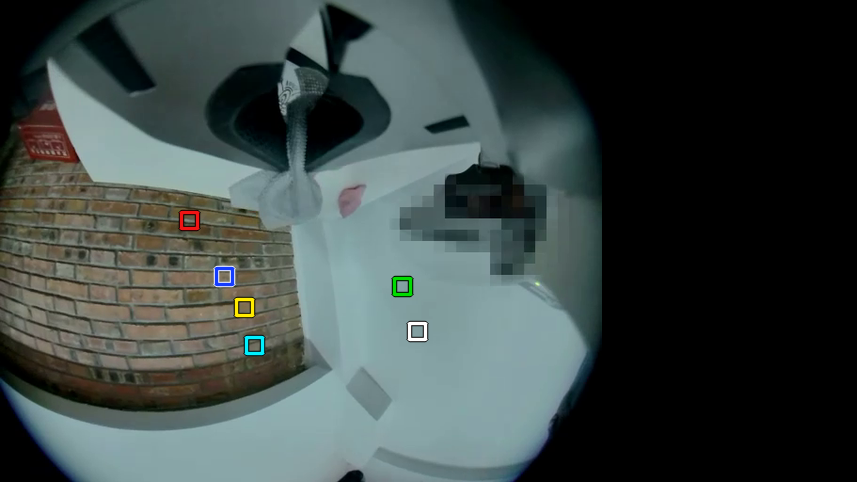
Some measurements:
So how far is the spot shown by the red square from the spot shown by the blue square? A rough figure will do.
10 in

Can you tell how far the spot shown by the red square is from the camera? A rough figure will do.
18 in

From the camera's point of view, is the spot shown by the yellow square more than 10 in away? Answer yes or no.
yes

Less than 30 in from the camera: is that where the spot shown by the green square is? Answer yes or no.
yes

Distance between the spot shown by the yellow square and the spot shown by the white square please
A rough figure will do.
26 in

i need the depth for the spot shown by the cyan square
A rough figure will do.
19 in

